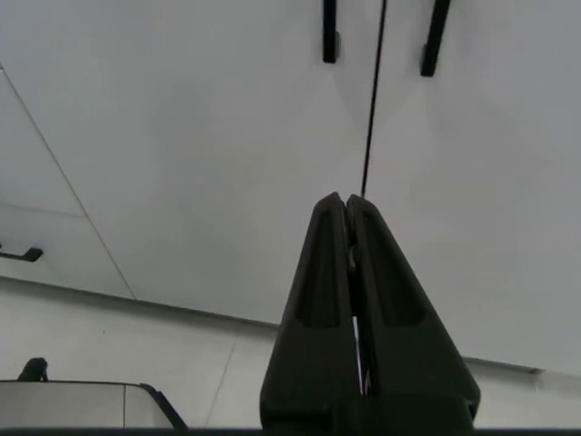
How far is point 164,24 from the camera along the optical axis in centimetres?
33.9

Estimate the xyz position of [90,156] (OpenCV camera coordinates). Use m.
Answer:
(-0.237, -0.072, 0.483)

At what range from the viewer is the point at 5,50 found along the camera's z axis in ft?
1.304

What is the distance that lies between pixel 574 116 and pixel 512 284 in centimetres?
25.1

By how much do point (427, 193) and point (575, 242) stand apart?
18.5 centimetres

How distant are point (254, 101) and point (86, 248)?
424 mm

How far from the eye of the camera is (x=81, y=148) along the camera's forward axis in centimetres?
47.5

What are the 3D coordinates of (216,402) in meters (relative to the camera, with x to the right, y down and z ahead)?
(-0.129, 0.323, 0.694)

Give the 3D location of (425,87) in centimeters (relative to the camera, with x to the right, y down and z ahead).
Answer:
(11.5, -11.1, 32.7)

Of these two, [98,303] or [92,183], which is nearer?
[92,183]

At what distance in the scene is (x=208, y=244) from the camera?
0.562m

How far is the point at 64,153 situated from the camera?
489 millimetres

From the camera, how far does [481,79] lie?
0.312 metres

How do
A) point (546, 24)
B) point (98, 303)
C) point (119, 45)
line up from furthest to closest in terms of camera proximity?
point (98, 303) > point (119, 45) > point (546, 24)

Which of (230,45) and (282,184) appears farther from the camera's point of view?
(282,184)

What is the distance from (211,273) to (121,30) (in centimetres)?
36.4

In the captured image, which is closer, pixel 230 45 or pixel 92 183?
pixel 230 45

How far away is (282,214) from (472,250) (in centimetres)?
23.6

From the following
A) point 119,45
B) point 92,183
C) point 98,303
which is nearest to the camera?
point 119,45

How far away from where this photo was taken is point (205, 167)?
0.454 metres

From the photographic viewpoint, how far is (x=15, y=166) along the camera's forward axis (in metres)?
0.530

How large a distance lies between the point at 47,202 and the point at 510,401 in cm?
80.9

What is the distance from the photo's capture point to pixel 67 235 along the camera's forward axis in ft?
2.064
